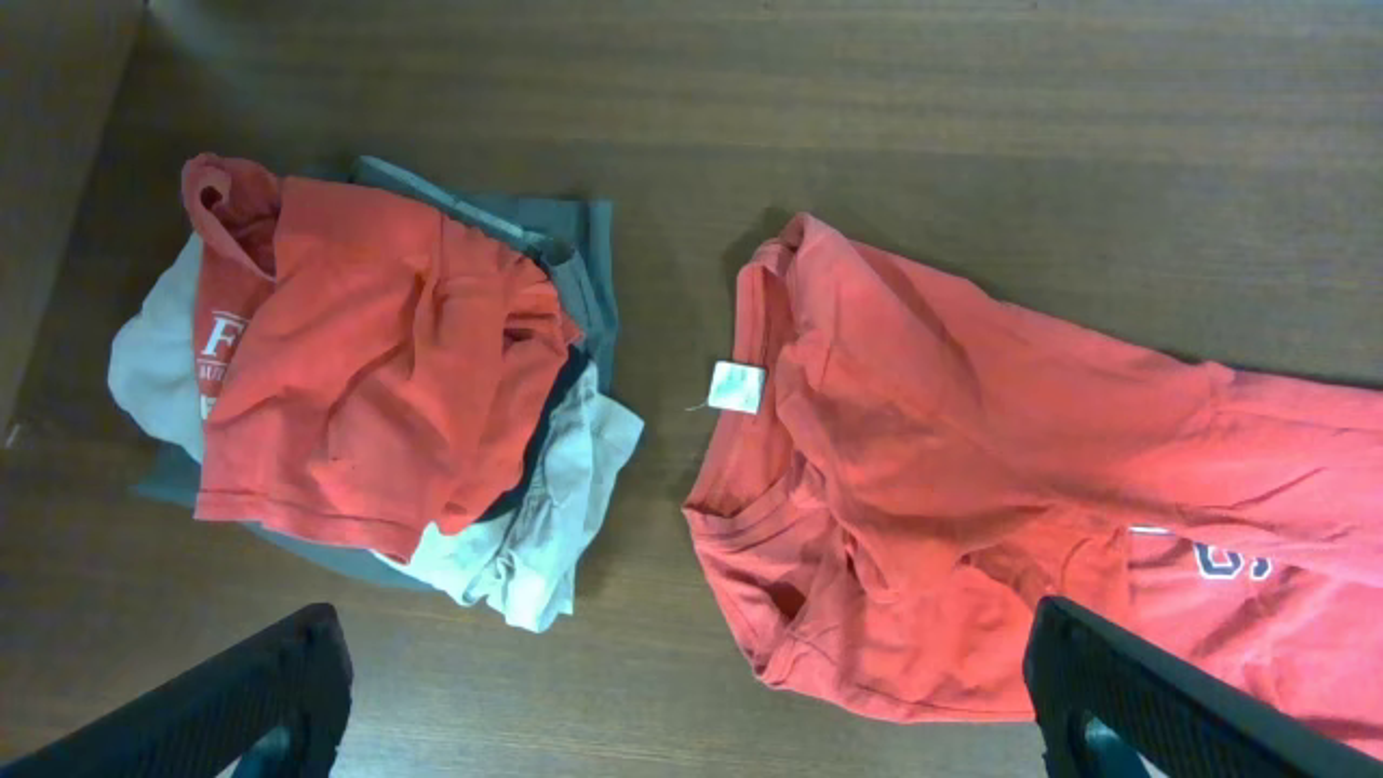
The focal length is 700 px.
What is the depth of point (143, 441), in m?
0.529
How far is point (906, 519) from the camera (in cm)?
43.0
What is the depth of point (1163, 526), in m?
0.435
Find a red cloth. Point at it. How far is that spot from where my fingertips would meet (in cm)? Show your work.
Where the fingertips would meet: at (687, 638), depth ≈ 9.5 cm
Red cloth: at (973, 435), depth ≈ 44.9 cm
Forward = object depth - fingertip depth = 44.9 - 9.5 = 35.4 cm
Right of the fingertips ≈ 18.0 cm
Down from the fingertips ≈ -0.5 cm
Straight-line distance = sqrt(forward^2 + right^2 + down^2) = sqrt(35.4^2 + 18.0^2 + (-0.5)^2) = 39.7 cm
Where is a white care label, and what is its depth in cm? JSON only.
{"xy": [737, 379], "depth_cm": 49.5}
